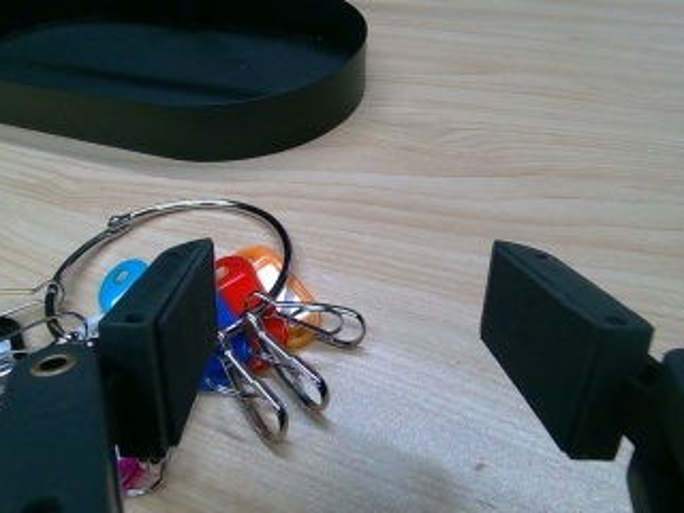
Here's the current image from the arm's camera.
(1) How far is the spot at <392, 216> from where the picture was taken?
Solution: 19.4 cm
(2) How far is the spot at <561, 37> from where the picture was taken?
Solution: 31.3 cm
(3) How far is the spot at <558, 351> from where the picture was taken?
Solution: 7.9 cm
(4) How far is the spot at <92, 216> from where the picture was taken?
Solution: 19.6 cm
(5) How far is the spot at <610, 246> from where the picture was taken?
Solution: 18.1 cm
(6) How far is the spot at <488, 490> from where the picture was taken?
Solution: 12.2 cm
